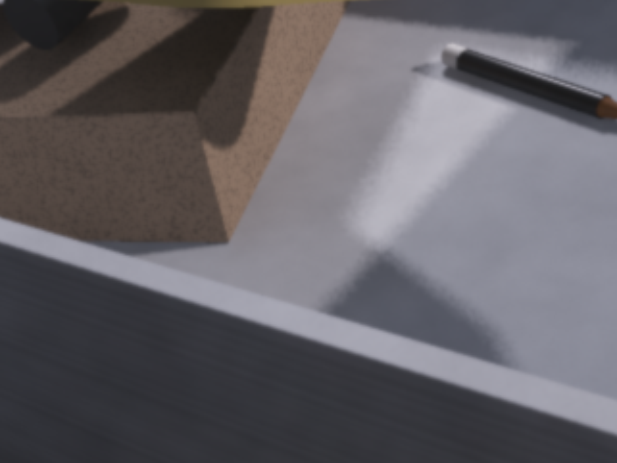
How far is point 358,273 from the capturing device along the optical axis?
0.439m

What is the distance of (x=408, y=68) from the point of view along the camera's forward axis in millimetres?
552

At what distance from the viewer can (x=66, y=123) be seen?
453mm

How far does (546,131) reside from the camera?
0.491m

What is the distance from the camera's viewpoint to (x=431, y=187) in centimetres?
47.4

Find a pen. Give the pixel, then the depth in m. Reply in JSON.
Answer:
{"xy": [537, 83], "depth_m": 0.506}
